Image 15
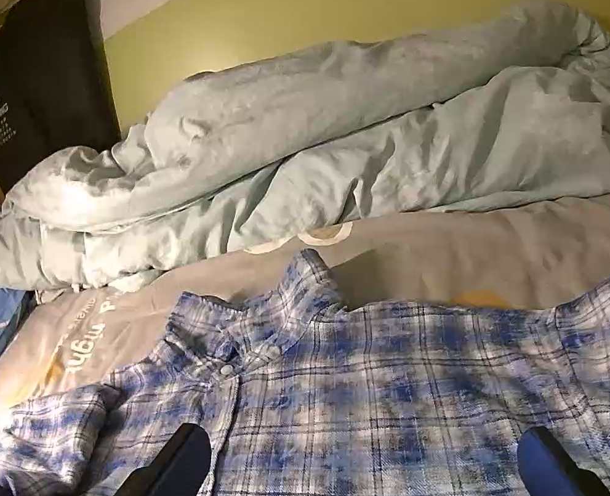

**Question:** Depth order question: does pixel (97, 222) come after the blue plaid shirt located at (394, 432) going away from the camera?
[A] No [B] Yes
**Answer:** B

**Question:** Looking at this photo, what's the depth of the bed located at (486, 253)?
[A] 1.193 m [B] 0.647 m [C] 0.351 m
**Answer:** C

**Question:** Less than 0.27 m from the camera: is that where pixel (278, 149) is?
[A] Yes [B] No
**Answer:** B

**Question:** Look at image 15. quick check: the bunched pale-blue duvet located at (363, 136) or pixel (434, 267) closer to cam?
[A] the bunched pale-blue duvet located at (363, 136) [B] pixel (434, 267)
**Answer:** B

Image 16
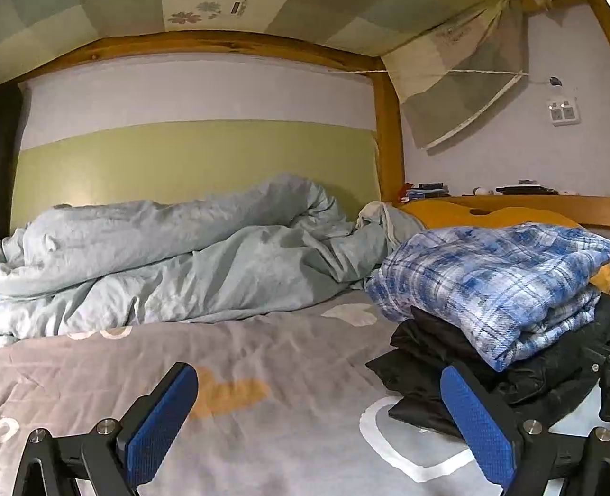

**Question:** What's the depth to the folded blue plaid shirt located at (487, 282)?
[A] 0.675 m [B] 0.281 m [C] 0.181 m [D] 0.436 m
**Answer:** C

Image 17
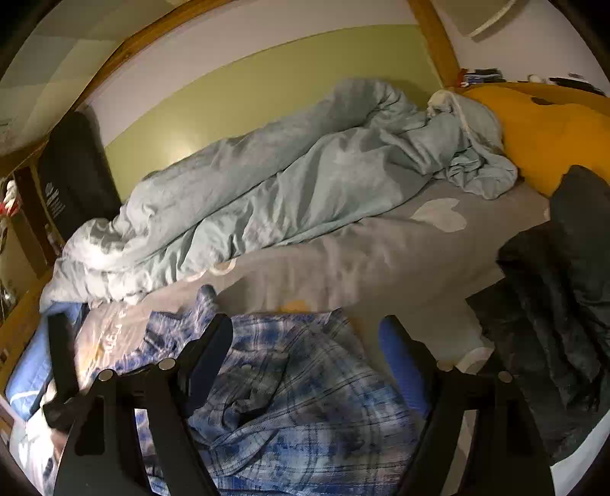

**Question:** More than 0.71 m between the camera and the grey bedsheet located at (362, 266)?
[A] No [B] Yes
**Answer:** A

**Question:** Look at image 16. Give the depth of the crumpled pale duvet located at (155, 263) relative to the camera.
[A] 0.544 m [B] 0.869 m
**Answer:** A

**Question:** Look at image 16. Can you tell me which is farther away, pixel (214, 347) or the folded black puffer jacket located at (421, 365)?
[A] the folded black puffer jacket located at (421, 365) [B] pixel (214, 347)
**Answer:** B

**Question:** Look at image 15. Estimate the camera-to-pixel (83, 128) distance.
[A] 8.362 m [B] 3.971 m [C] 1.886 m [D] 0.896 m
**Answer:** D

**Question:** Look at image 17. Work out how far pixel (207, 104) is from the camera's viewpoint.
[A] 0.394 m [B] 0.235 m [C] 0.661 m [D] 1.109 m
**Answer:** C

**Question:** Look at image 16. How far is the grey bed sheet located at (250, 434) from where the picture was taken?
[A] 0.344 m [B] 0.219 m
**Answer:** B

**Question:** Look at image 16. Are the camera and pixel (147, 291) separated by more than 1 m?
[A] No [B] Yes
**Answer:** A

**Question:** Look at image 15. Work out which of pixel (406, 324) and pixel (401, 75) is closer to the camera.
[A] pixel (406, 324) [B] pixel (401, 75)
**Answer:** A

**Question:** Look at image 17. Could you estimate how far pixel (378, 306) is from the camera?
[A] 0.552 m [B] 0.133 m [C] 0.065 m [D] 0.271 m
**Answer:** D

